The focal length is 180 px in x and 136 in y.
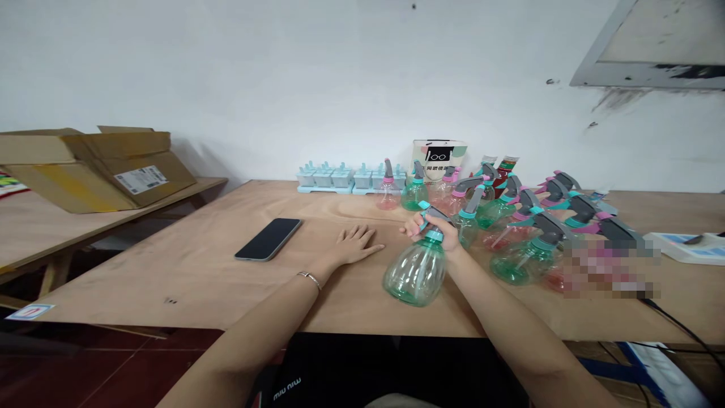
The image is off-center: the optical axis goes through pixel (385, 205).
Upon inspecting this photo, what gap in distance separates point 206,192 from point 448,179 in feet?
3.40

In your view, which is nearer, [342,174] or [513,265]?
[513,265]

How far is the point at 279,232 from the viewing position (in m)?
0.46

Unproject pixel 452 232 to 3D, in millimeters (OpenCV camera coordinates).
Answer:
(105, 55, 276)

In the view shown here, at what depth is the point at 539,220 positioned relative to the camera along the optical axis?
0.28 metres

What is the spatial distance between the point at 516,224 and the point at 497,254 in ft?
0.42

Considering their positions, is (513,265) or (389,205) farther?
(389,205)

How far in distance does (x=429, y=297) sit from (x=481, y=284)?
8.1 cm

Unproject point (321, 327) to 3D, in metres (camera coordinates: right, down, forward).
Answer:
(-0.101, 0.252, 0.277)

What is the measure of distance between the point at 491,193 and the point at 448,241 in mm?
350

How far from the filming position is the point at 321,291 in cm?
32.2

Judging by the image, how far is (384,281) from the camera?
269 mm

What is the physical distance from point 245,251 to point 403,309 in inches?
14.68

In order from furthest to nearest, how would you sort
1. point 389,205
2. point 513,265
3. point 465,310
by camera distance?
1. point 389,205
2. point 513,265
3. point 465,310

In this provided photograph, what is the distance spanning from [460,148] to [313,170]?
516mm

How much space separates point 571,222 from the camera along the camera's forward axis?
34.3 cm

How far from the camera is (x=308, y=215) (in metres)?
0.53

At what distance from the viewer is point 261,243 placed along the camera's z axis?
0.42 m

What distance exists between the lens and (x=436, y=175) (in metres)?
0.60

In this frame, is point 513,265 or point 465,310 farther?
point 513,265

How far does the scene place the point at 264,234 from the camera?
0.45m

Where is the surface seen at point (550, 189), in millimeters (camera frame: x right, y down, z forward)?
(381, -52, 407)

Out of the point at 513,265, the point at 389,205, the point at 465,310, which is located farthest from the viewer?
the point at 389,205
